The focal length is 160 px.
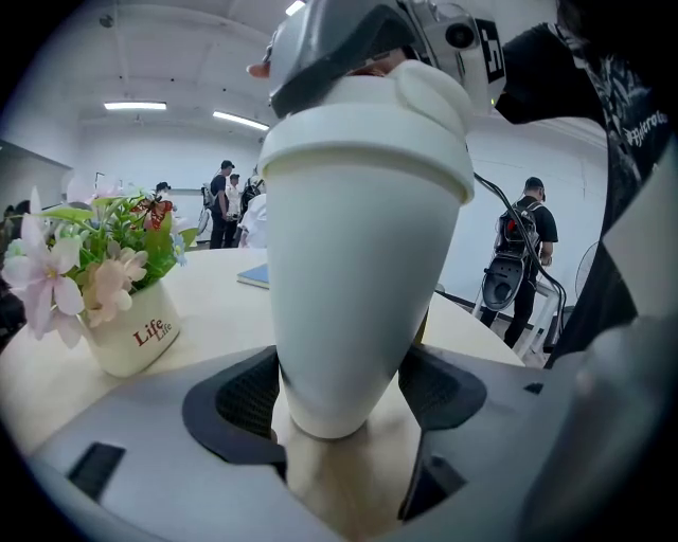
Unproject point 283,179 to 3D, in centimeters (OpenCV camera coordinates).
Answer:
(-1.5, -2.3, 3.7)

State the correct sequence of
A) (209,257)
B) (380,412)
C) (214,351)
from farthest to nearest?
(209,257)
(214,351)
(380,412)

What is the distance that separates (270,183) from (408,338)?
0.071 meters

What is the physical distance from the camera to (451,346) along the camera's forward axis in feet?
0.694

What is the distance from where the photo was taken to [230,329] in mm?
192

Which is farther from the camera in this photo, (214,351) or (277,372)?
(214,351)

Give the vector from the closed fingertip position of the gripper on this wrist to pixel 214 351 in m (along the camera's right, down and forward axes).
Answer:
(-0.158, 0.047, 0.041)

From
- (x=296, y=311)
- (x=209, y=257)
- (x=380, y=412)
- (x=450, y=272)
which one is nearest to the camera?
(x=296, y=311)

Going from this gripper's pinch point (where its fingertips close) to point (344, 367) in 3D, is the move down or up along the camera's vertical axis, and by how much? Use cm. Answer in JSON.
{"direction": "up", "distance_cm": 1.8}

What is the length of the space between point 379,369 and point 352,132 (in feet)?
0.245

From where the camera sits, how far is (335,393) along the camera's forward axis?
0.058 meters

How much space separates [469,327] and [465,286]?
2507mm

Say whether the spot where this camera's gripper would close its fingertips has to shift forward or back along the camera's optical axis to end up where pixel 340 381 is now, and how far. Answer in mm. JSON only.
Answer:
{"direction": "back", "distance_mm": 55}

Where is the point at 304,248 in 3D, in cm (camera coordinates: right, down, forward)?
(-0.9, -0.5, 4.0)

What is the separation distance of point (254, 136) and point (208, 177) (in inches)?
71.89

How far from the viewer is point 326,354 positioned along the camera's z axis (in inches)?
1.96

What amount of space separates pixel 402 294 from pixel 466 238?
2.886 meters

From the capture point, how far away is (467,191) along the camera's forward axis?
1.48 inches

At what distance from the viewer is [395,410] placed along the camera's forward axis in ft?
0.395

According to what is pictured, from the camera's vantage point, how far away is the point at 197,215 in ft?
10.348

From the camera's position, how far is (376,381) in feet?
0.196

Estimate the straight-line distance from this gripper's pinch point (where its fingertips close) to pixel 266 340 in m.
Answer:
0.139

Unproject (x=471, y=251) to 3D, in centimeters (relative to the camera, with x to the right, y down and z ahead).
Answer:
(203.0, -26.7, 203.6)

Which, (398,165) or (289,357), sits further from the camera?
(289,357)

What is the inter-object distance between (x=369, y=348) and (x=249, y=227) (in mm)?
1089

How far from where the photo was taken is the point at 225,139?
3.034m

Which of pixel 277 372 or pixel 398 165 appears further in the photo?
pixel 277 372
